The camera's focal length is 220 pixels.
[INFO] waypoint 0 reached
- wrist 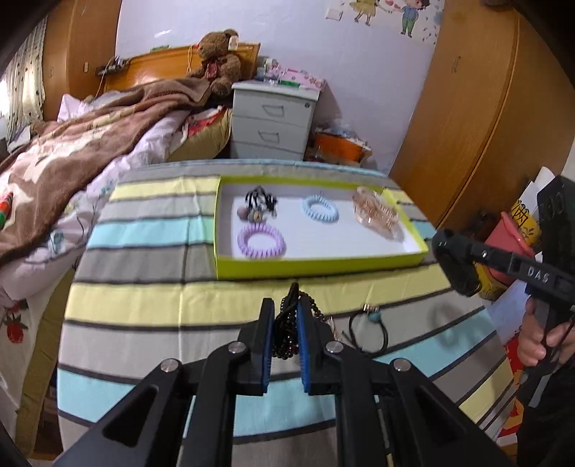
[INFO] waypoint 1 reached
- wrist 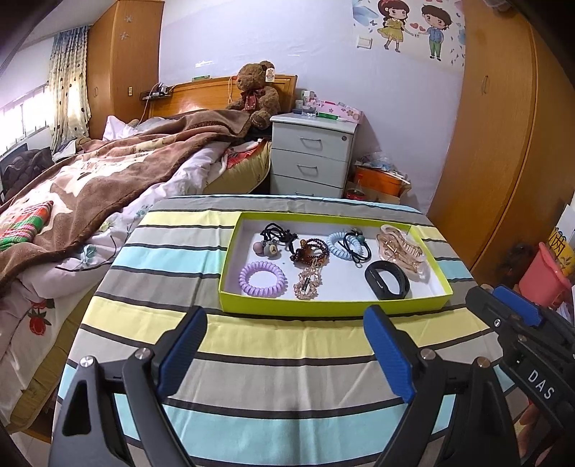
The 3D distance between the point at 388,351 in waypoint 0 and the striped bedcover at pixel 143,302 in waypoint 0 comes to 25.4 cm.
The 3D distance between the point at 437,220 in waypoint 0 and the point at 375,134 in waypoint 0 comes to 83.4 cm.
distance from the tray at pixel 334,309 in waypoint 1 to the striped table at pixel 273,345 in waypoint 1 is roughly 7.0 cm
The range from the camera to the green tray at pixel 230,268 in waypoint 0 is 20.7 cm.
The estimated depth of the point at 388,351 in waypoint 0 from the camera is 19.3 cm.
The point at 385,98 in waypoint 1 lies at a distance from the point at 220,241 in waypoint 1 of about 137.3 cm.
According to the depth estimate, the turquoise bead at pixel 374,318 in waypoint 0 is 21.2 cm from the camera.
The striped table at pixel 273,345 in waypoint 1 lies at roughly 19.8 cm from the camera.
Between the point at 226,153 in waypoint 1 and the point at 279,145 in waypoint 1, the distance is 26.8 cm.
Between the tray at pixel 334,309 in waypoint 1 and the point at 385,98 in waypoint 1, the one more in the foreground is the tray at pixel 334,309 in waypoint 1.
